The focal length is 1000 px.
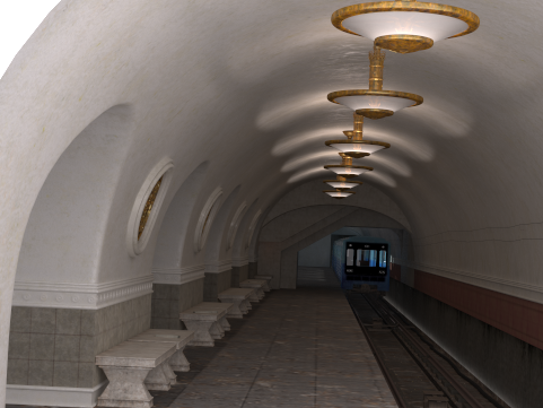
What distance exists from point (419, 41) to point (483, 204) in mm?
12213

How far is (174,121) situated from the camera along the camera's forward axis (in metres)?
10.7

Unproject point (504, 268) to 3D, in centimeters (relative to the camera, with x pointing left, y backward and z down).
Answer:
(-422, -1799, 117)

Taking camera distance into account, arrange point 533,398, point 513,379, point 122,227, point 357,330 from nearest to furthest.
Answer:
point 122,227, point 533,398, point 513,379, point 357,330

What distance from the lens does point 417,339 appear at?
29.7 metres

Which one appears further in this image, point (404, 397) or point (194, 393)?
point (404, 397)

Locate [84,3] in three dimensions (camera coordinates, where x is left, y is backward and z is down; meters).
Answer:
(1.12, -6.05, -1.19)

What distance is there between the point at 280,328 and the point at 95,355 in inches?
397

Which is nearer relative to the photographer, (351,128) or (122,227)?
(122,227)

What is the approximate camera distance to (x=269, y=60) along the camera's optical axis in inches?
438

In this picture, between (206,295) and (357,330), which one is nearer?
(357,330)

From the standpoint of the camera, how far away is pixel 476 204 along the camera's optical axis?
19.2 meters

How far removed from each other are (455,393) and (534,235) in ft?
16.2

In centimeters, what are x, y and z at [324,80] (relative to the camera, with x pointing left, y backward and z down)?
(-73, -1367, -168)

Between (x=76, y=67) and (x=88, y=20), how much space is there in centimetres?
52

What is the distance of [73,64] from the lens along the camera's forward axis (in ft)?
22.0

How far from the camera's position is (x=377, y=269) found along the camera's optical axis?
4474 cm

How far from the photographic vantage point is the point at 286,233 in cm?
3542

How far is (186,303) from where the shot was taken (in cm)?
1697

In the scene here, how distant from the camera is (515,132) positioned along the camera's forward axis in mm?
12891

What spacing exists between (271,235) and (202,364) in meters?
21.8

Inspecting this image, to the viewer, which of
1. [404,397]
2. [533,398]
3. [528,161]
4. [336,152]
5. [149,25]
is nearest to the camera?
[149,25]

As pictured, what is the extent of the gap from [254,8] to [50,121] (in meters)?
2.44
